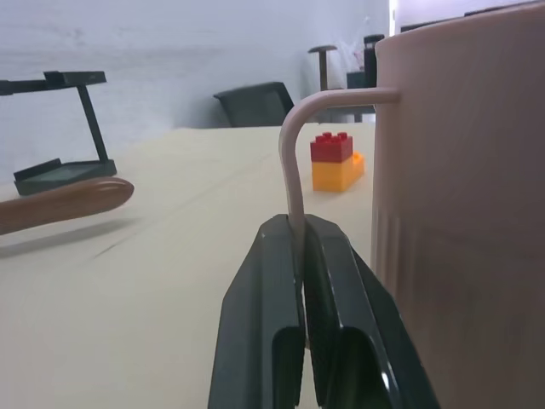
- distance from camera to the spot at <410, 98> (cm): 8.3
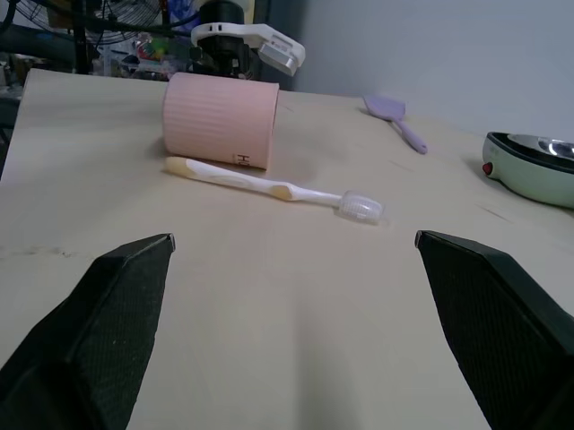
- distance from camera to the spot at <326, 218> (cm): 28.1
